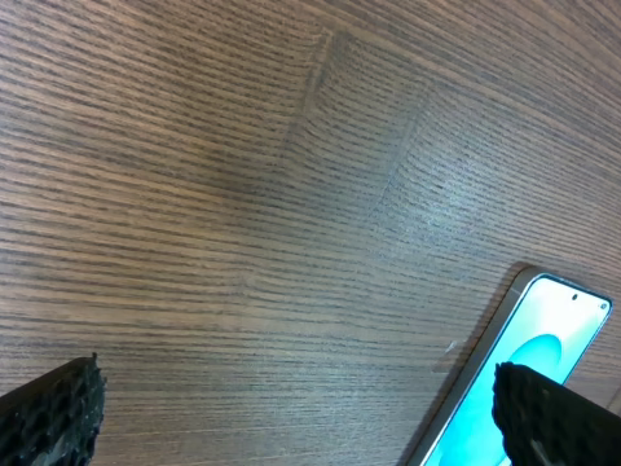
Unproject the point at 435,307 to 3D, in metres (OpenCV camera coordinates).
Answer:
(0.050, 0.030, 0.169)

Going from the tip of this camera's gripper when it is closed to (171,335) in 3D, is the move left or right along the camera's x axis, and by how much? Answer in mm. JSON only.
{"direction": "left", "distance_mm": 40}

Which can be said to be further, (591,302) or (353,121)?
(591,302)

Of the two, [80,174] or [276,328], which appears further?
[276,328]

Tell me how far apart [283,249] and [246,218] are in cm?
1.6

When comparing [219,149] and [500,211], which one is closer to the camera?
[219,149]

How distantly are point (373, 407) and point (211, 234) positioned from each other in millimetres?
107

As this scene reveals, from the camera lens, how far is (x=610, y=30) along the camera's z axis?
6.05 inches

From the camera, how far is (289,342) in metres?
0.145

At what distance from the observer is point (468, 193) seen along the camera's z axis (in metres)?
0.154

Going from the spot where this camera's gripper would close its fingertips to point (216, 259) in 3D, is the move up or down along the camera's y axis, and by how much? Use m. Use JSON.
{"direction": "up", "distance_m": 0.026}

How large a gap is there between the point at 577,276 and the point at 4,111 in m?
0.231

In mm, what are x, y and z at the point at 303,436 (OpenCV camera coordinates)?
(-3, 81, 166)

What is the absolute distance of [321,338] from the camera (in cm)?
15.1

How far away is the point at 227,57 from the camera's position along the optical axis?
0.343 feet

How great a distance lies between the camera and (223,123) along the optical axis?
0.110m

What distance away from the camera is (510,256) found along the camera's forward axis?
177 millimetres

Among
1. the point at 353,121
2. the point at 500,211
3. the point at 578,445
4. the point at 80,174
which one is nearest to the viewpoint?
the point at 578,445

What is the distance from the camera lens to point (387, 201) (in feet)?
0.461

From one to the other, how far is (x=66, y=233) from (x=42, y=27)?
0.047 meters

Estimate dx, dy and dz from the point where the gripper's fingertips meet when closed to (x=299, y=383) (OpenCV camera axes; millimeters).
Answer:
(-2, 21, 59)

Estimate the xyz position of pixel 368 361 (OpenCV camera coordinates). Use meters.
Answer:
(0.022, 0.051, 0.165)

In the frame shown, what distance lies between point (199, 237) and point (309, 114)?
47mm

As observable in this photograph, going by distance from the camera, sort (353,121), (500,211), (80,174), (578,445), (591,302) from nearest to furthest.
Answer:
(578,445) → (80,174) → (353,121) → (500,211) → (591,302)

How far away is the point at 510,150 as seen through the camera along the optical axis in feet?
0.509

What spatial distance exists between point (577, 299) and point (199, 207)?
0.177 metres

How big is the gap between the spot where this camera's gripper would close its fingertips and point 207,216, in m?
0.052
